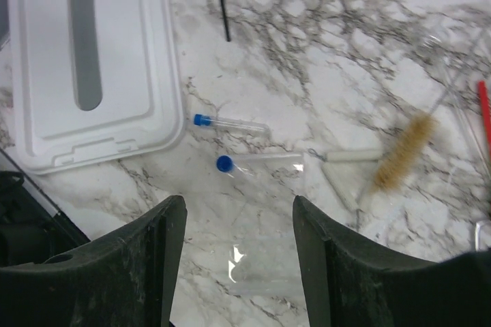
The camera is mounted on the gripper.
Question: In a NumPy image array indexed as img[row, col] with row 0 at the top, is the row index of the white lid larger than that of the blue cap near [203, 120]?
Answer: no

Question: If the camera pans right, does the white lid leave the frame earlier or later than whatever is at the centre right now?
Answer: earlier

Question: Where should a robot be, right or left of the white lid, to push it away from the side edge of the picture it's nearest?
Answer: left

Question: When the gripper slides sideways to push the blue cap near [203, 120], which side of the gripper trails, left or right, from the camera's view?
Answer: right

